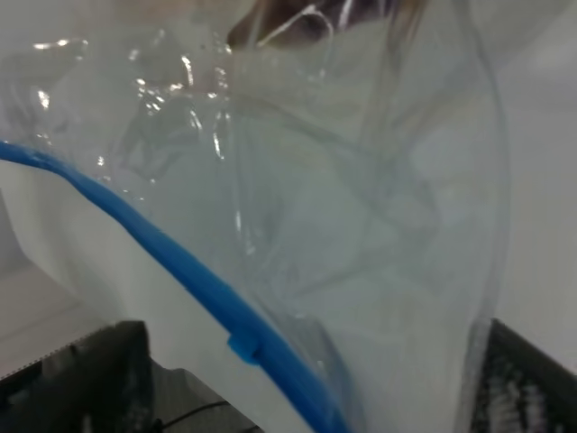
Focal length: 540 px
Operator: how far away is the spot at pixel column 416, row 306 from the camera in this shot
Roughly is fine.
Robot: The camera is separated from the spot at pixel column 416, row 306 by 9 in.
Operator: Guess how far the spot at pixel column 489, row 89 is from the lens. Roughly is fine.
Robot: The spot at pixel column 489, row 89 is at a depth of 7 in.
Operator: What distance is there between the spot at pixel column 489, row 89 and the spot at pixel column 416, row 306? Roughly is fine.
Robot: The spot at pixel column 416, row 306 lies at a distance from the spot at pixel column 489, row 89 of about 4 in.
Operator: Who's closer to the camera, the spot at pixel column 440, row 290 or the spot at pixel column 124, row 42?
Robot: Checking the spot at pixel column 440, row 290 against the spot at pixel column 124, row 42, the one with less depth is the spot at pixel column 440, row 290.
Operator: What's the distance from my viewpoint to the spot at pixel column 394, row 400? Roughly is fine.
Robot: Along the camera's viewing axis, the spot at pixel column 394, row 400 is 11 in out.
